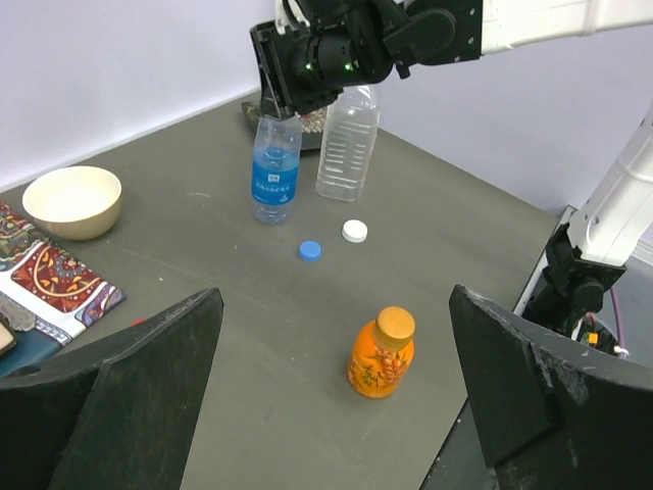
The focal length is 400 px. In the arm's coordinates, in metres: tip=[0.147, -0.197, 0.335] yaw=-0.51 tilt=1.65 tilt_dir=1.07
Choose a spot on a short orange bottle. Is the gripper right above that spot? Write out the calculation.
Short orange bottle: at (382, 356)
Where the gripper would land: below the image
Offset right in the image ≈ 0.081 m
Offset up in the image ≈ 0.116 m
Image right, in the arm's axes = (cos(yaw), sin(yaw)) = (cos(-0.51), sin(-0.51)) = (0.873, -0.488)
Image up, in the arm's axes = (-sin(yaw), cos(yaw)) = (0.488, 0.873)
Move = offset right × image right + offset up × image up = 0.081 × (0.873, -0.488) + 0.116 × (0.488, 0.873) = (0.127, 0.062) m
New position = tip + move = (0.147, -0.197) + (0.127, 0.062) = (0.274, -0.135) m
Distance to move = √(0.127² + 0.062²) = 0.141 m
Lined up (within 0.02 m)? 0.141 ≥ 0.02, so no
